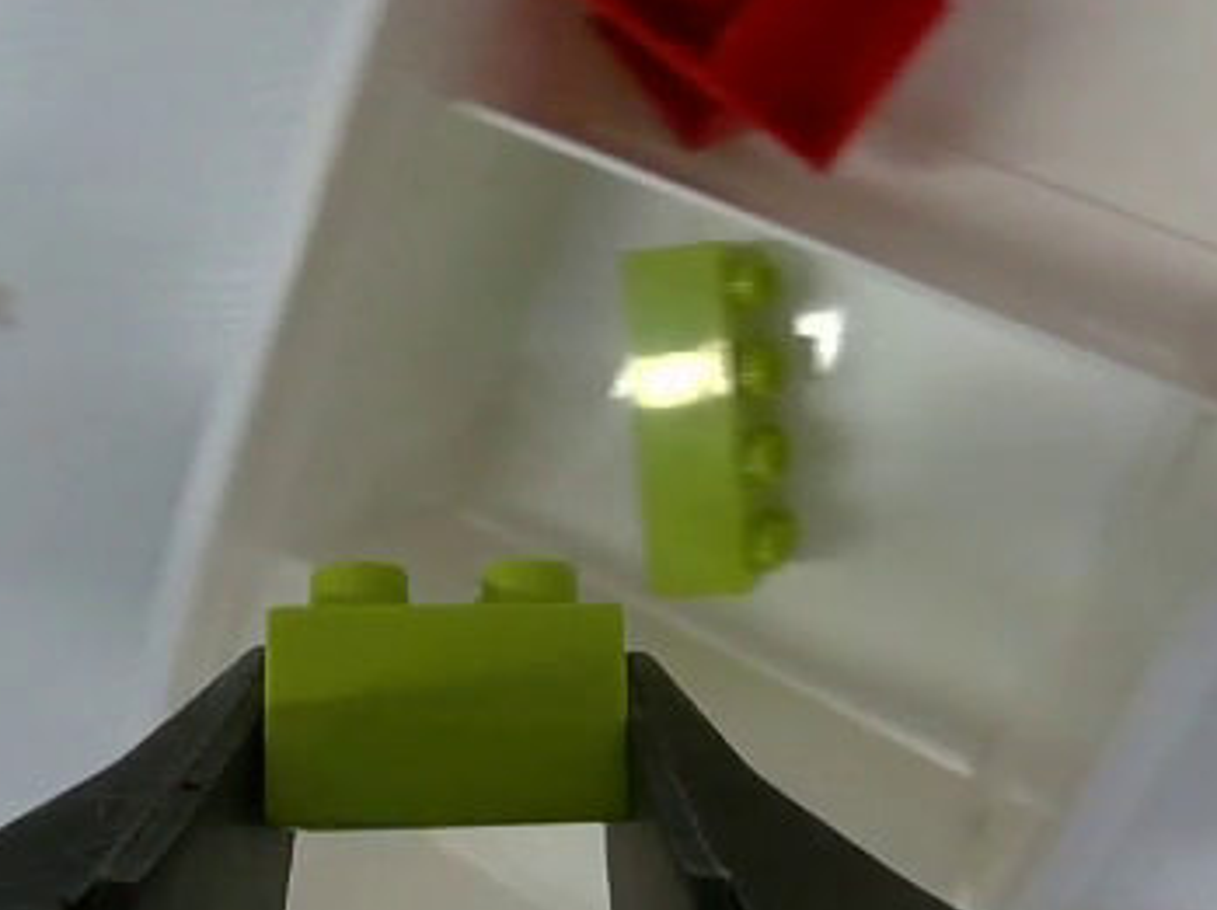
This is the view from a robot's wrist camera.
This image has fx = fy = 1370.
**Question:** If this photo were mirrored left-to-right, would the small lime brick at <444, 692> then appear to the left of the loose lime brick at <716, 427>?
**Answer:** no

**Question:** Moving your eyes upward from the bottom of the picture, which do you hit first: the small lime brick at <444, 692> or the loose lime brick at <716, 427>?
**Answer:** the small lime brick

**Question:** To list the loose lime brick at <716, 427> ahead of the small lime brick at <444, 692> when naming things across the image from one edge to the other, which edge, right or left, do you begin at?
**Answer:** right

